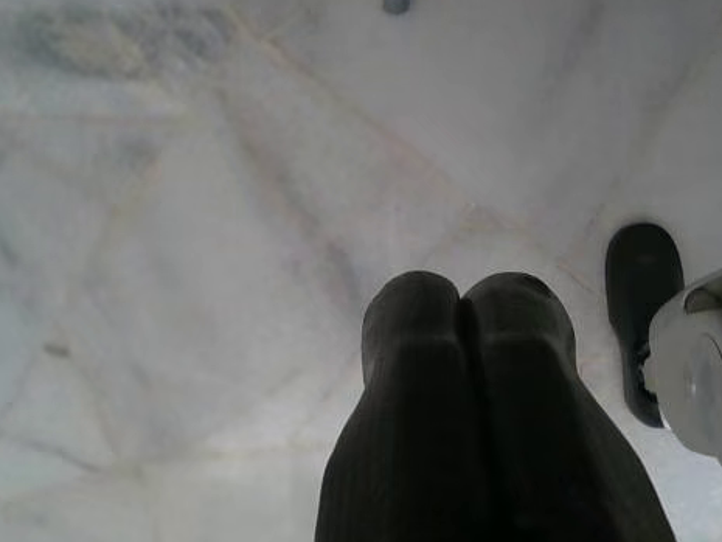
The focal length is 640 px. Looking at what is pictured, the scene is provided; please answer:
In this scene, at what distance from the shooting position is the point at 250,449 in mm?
694

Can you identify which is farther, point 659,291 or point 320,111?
point 320,111

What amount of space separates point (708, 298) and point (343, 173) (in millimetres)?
403

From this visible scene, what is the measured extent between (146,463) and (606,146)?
594 mm

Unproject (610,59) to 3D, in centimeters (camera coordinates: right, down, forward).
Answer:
(23.0, -19.5, 56.6)

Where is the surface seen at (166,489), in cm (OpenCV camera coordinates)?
(-21.6, 24.6, 72.5)

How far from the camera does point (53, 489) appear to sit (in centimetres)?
76.5

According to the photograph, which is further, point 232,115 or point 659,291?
point 232,115

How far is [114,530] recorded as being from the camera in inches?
29.53

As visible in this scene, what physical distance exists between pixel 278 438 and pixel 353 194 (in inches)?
10.71

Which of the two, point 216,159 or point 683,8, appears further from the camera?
point 216,159

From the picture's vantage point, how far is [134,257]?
70.1cm

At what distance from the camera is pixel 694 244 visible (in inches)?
22.20

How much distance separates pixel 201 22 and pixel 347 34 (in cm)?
15.2

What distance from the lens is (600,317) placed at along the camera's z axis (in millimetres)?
592

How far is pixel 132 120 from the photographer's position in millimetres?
683

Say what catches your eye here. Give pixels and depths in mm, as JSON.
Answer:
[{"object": "marble floor", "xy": [148, 215], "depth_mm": 691}]

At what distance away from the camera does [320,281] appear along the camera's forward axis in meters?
0.654
